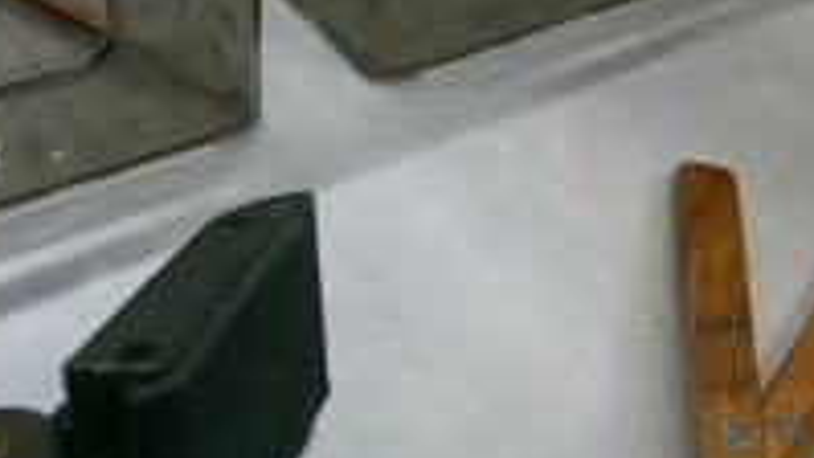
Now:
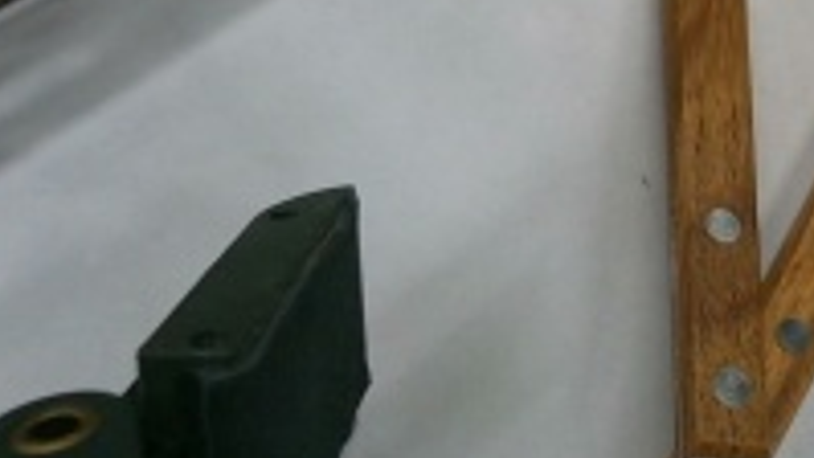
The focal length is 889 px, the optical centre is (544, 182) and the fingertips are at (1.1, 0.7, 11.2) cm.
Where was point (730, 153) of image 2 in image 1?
[728, 286]
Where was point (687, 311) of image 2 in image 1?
[696, 384]
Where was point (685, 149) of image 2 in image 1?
[692, 281]
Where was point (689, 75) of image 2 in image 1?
[695, 235]
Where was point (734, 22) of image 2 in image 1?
[729, 207]
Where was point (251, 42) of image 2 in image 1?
[358, 195]
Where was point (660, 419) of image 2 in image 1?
out of view
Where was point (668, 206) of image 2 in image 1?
[681, 332]
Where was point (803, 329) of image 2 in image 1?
[796, 424]
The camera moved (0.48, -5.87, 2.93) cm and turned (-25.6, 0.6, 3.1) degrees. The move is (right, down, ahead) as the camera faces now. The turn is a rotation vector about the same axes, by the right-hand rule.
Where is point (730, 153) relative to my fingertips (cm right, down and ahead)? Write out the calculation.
In image 1: (728, 286)
Lens distortion: small
With the camera's turn undone = (728, 286) rotated by (25.6, -0.6, -3.1) degrees = (722, -133)
Shift in y = -133 - 153 = -286 px
Pixels from centre = -133 - 182 = -315 px
Depth = (focal length × move down - pixels from centre × move ahead) / shift = (889 × (-5.87) - (-315) × 2.93) / (-286) = (-5218.43 - (-922.95)) / (-286) = -4295.48 / (-286) = 15.0 cm
Right of the camera = (x - centre x) × depth / focal length = (730 - 544) × 15.0 / 889 = 3.1 cm
Down from the camera = (y - centre y) × depth / focal length = (153 - 182) × 15.0 / 889 = -0.5 cm
From the fingertips = (right, down, depth) - fingertips = (3.1, -0.5, 15.0) - (1.1, 0.7, 11.2) = (2.0, -1.2, 3.8) cm
Between the fingers? no
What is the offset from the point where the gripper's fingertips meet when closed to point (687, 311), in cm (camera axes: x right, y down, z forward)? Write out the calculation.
In image 1: (696, 384)
Lens distortion: small
With the camera's turn undone = (696, 384) rotated by (25.6, -0.6, -3.1) degrees = (686, -28)
Shift in y = -28 - 311 = -339 px
Pixels from centre = -28 - 182 = -210 px
Depth = (focal length × move down - pixels from centre × move ahead) / shift = (889 × (-5.87) - (-210) × 2.93) / (-339) = (-5218.43 - (-615.3)) / (-339) = -4603.13 / (-339) = 13.6 cm
Right of the camera = (x - centre x) × depth / focal length = (687 - 544) × 13.6 / 889 = 2.2 cm
Down from the camera = (y - centre y) × depth / focal length = (311 - 182) × 13.6 / 889 = 2.0 cm
From the fingertips = (right, down, depth) - fingertips = (2.2, 2.0, 13.6) - (1.1, 0.7, 11.2) = (1.1, 1.3, 2.4) cm
Between the fingers? no
